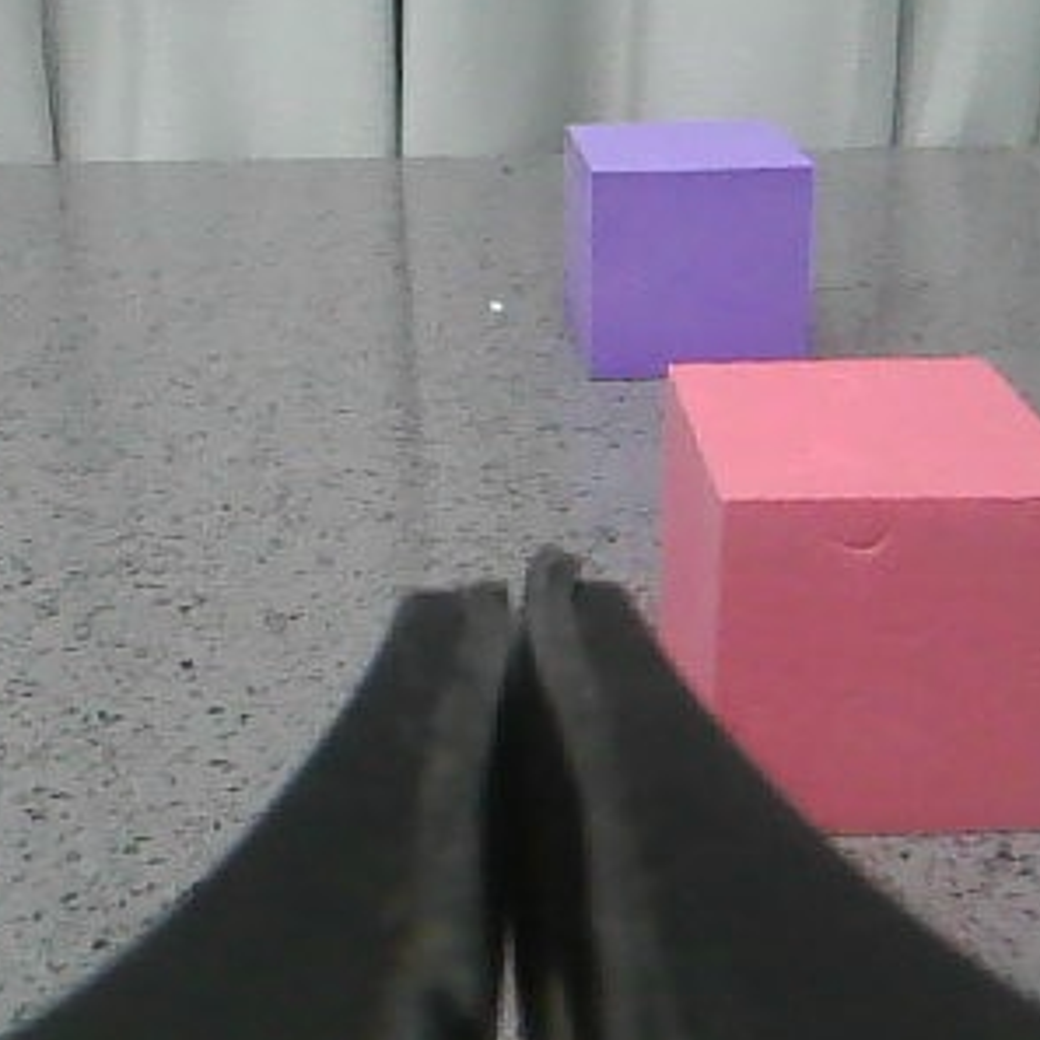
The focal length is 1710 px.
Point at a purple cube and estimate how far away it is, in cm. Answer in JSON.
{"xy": [691, 211], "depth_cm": 46.2}
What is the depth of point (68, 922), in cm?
26.2
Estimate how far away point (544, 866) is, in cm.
9.7
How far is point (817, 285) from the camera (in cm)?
55.6
